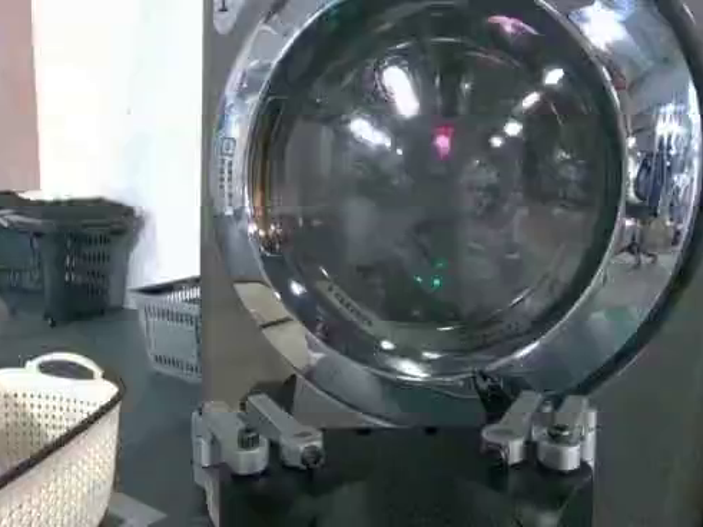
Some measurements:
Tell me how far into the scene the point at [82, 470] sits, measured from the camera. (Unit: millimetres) 614 mm.
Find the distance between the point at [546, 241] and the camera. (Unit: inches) 20.8 in.
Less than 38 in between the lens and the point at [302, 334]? Yes.
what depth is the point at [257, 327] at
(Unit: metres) 0.691 m.
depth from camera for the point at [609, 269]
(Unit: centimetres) 47.0 cm.
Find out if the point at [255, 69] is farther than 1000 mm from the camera No.
